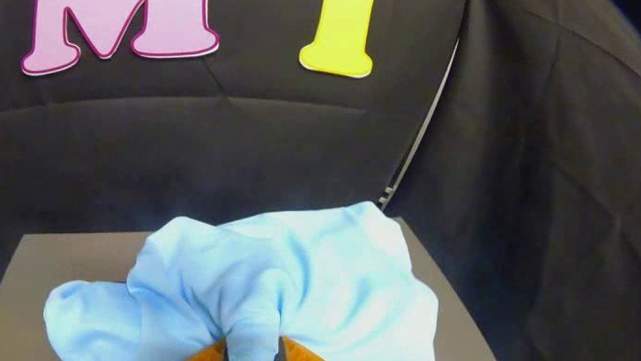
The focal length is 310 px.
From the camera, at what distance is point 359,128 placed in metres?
0.672

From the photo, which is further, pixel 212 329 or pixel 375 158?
pixel 375 158

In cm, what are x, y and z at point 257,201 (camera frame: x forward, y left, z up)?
(68.4, 14.2, -5.5)

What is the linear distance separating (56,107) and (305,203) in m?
0.604

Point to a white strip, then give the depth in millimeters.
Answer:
(422,130), 767 millimeters

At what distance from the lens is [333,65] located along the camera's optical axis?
556 millimetres

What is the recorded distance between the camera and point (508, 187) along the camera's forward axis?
61.6 cm

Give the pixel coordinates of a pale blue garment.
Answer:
[270, 288]

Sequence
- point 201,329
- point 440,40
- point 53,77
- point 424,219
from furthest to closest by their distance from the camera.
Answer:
1. point 424,219
2. point 440,40
3. point 53,77
4. point 201,329

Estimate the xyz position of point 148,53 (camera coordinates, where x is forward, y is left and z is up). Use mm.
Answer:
(409, 266, 255)

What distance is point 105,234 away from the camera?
212 millimetres

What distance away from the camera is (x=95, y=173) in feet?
1.571

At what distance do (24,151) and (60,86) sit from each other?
0.174 meters

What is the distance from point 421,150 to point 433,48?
31.1 centimetres

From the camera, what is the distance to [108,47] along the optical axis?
1.208 feet

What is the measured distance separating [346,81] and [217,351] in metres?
0.584

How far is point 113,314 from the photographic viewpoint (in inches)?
4.40

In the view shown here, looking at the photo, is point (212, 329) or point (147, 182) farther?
point (147, 182)

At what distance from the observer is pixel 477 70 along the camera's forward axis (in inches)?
24.05
